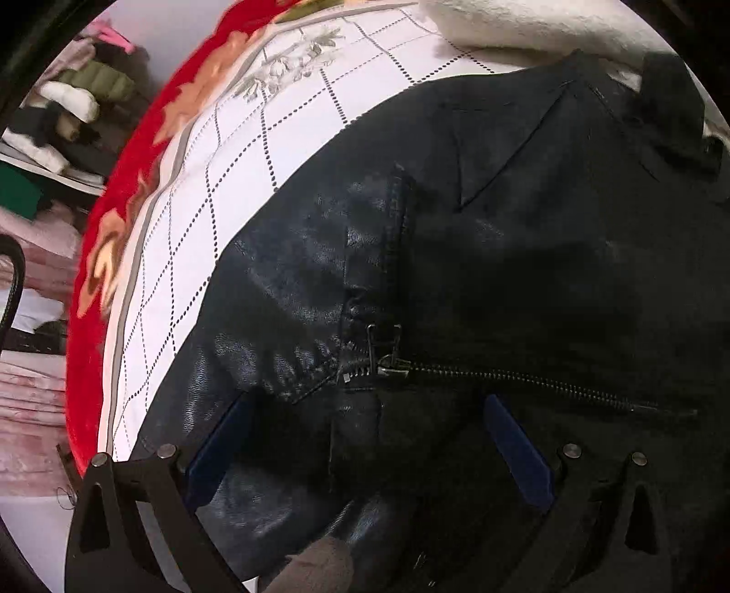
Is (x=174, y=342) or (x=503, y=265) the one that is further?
(x=174, y=342)

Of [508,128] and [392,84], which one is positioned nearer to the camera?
[508,128]

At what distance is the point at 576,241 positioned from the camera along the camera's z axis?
0.09 meters

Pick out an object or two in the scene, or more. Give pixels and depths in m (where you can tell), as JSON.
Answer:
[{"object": "white fleecy cloth", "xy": [524, 23]}, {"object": "white quilted bedspread", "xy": [191, 205], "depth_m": 0.182}, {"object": "black jacket", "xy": [502, 255], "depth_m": 0.103}]

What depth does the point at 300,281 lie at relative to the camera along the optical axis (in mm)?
116

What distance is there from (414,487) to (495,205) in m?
0.12

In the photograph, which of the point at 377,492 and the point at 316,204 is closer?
the point at 377,492

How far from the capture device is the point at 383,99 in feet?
0.46

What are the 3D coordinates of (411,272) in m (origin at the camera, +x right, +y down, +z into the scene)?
(0.018, -0.015, 0.109)

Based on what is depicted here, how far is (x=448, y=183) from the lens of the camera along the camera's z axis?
11.1 centimetres

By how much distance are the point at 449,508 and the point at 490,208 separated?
12.9 cm

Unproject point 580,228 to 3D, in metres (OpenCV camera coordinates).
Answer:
(0.095, -0.036, 0.094)

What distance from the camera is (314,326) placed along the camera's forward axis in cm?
11.2

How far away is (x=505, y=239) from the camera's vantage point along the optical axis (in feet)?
0.34

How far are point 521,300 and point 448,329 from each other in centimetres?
3.2

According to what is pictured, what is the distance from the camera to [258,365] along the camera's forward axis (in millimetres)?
114

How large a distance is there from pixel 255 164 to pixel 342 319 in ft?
0.45

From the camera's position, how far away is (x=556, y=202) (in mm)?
99
